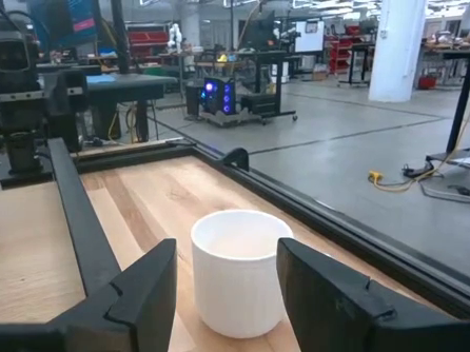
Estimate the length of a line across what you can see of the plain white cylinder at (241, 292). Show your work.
Physical span ≈ 11.6 cm
Endpoints: (241, 210), (241, 337)
Span in the image = 337 − 210 = 127 px
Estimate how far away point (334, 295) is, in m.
0.070
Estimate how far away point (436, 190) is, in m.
2.724
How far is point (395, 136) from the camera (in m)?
4.088
